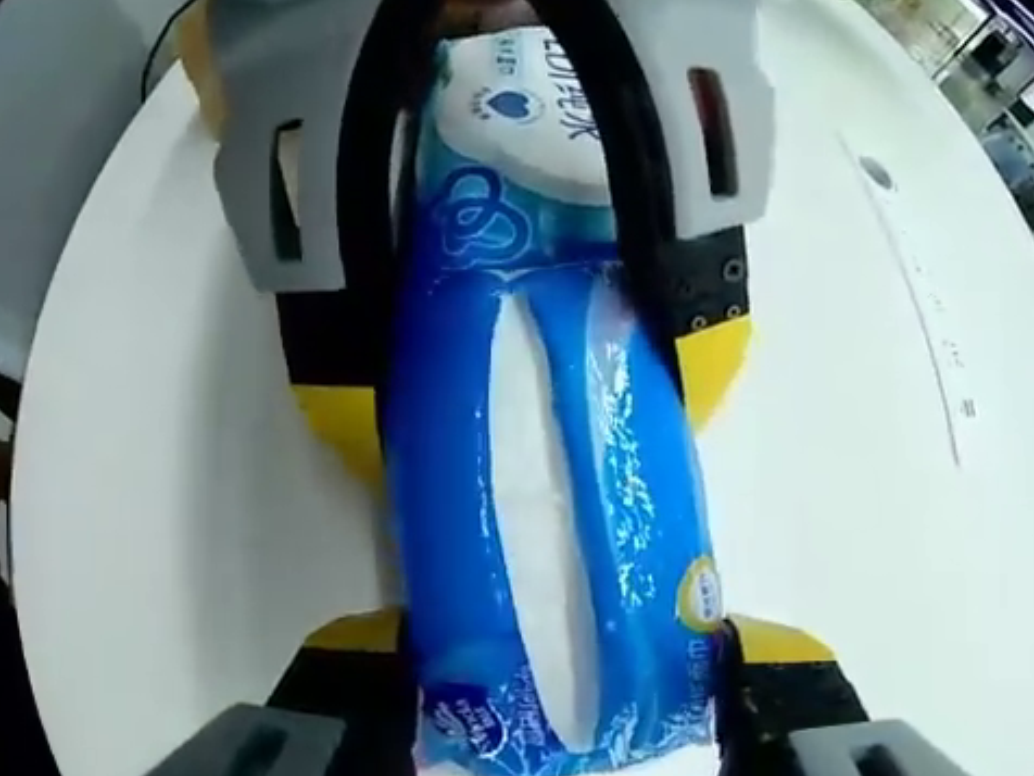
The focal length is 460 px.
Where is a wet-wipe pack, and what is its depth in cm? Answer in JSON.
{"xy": [539, 453], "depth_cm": 9.5}
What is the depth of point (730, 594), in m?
0.17
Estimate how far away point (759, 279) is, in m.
0.21
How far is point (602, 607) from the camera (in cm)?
8.9
